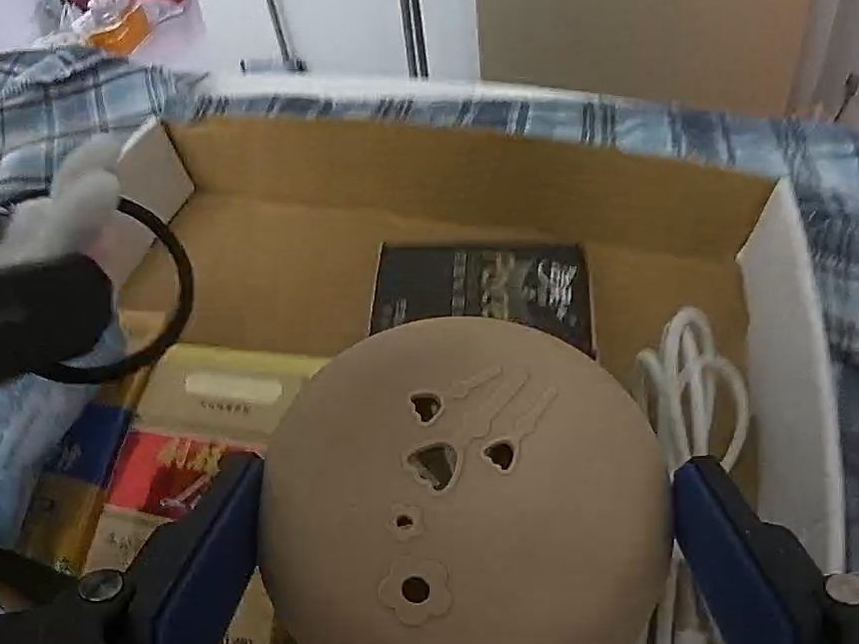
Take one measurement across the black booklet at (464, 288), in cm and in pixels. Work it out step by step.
Real span ≈ 6.4 cm
Edges: (374, 279), (590, 301)
Apparent span = √((590 - 374)² + (301 - 279)²) = 217 px
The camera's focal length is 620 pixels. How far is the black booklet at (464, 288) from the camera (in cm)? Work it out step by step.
Depth = focal length · real span / apparent span = 620 · 6.4 / 217 = 18.3 cm
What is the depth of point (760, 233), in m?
0.188
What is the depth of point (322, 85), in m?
0.311
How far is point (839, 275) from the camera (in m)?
0.203
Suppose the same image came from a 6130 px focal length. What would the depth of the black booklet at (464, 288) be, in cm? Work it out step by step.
Depth = focal length · real span / apparent span = 6130 · 6.4 / 217 = 180.8 cm
